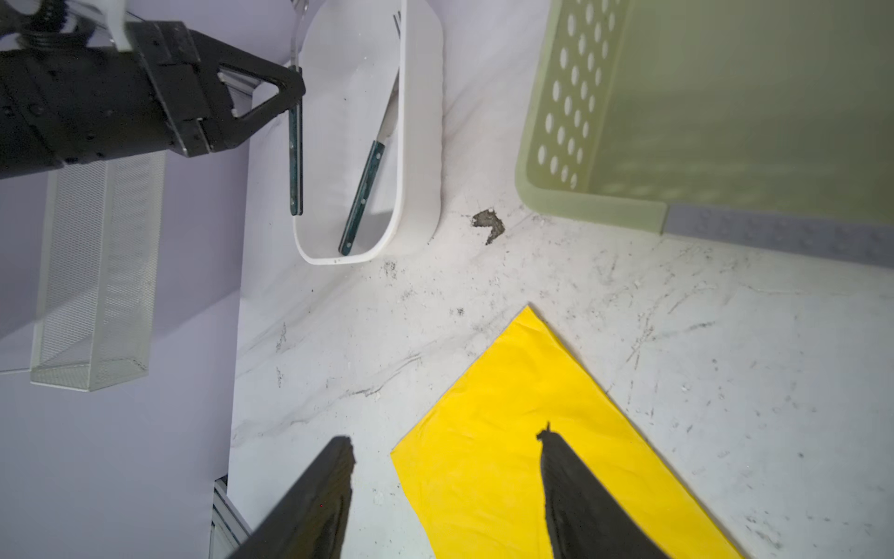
You point straight at the teal-handled knife seen at <389, 121> after moving 5.0 centimeters left and 7.0 centimeters up.
Compared with the jaws, the green basket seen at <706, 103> is off to the right.
The teal-handled knife seen at <389, 121> lies ahead of the gripper tips, along the gripper axis, by 29.8 centimeters.
Measured along the approach axis, the fingertips are short of the green basket by 12.9 centimeters.
